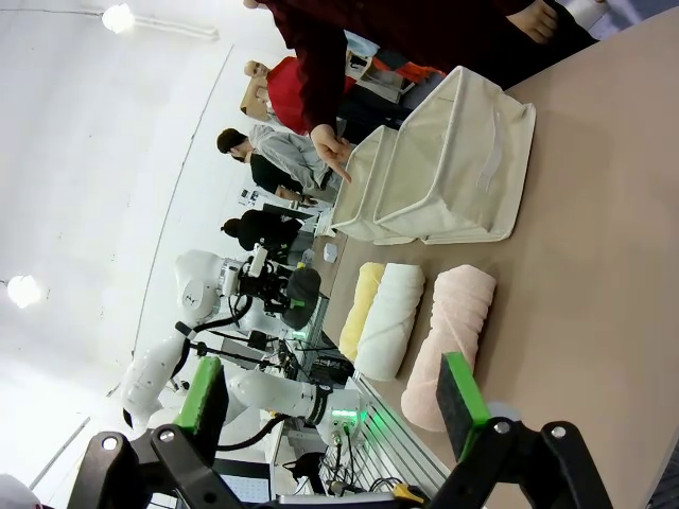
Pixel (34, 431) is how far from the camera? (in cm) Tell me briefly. The estimated depth of pixel (34, 431) from the camera is 253.2 centimetres.
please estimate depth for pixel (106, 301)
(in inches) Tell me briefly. Relative to the camera, pixel (106, 301) sits at a depth of 175.1 inches.
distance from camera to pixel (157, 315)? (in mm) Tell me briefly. The estimated depth of pixel (157, 315) from the camera is 4654 millimetres.
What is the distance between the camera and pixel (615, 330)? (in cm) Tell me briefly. The depth of pixel (615, 330) is 28.8 centimetres.
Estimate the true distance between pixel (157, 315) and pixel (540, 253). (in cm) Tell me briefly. The distance from pixel (157, 315) to pixel (540, 253) is 505.2 centimetres.
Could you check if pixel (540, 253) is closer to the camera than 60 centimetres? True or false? True.
